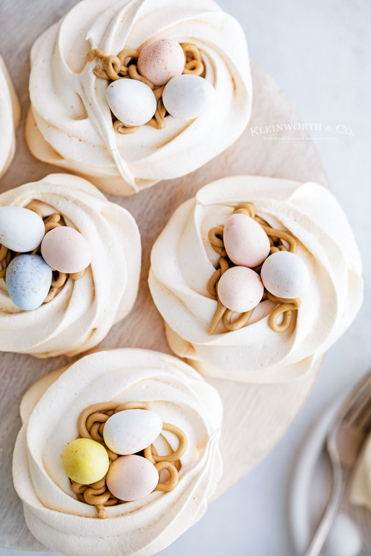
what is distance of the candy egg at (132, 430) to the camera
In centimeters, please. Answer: The depth is 29.6cm.
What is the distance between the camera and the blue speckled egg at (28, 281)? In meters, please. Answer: The depth is 0.296m.
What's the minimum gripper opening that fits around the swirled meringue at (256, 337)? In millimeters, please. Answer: Best guess: 91mm.
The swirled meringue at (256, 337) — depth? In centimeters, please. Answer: The swirled meringue at (256, 337) sits about 32.0cm away.
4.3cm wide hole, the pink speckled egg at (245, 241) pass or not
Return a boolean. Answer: True
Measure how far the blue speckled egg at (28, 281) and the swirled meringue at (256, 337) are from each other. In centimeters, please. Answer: They're about 9.7cm apart.
